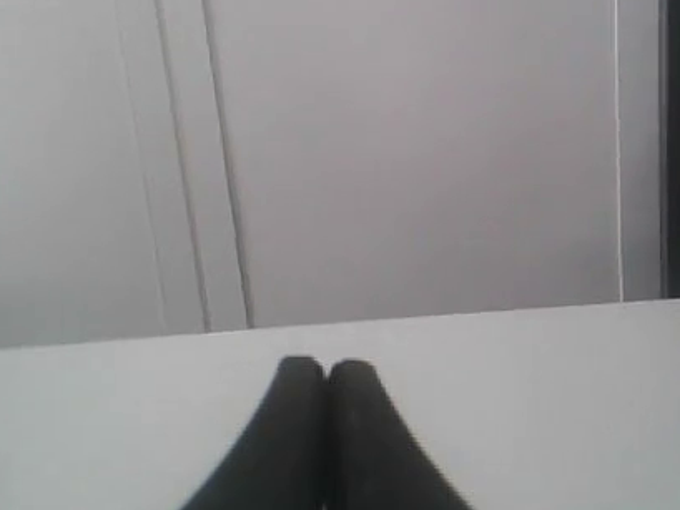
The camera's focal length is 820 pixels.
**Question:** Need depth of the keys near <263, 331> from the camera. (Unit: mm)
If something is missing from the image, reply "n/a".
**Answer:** n/a

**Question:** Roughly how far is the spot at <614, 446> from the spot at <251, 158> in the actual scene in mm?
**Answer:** Around 677 mm, point to point.

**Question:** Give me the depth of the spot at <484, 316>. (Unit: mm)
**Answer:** The spot at <484, 316> sits about 740 mm away.

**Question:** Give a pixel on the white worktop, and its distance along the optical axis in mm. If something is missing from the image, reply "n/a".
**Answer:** <594, 406>, 579 mm

